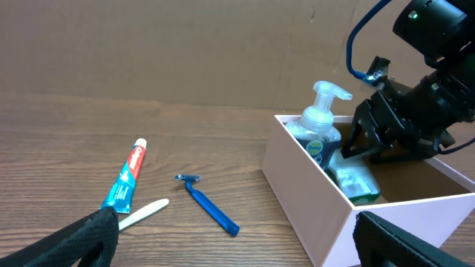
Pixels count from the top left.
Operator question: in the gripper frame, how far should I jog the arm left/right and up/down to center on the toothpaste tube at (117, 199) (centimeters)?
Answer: To line the gripper up with the toothpaste tube at (117, 199) in its own frame, it should move 14.8 centimeters left and 12.9 centimeters down.
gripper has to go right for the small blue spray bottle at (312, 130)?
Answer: yep
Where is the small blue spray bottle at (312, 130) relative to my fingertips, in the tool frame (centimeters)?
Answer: Move the gripper 10.1 centimeters right, 6.6 centimeters down and 22.5 centimeters forward.
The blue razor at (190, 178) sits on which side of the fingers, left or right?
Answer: Left for the blue razor at (190, 178).
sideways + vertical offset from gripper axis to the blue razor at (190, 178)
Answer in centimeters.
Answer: To center the blue razor at (190, 178) on the tool axis, the gripper moves 7.0 centimeters left and 14.0 centimeters down.
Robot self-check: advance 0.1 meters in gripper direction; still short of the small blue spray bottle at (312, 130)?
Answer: yep
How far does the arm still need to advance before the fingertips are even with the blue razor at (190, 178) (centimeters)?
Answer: About 21.6 centimeters.
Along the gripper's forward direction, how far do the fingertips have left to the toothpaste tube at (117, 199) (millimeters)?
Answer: About 157 millimeters, forward only.
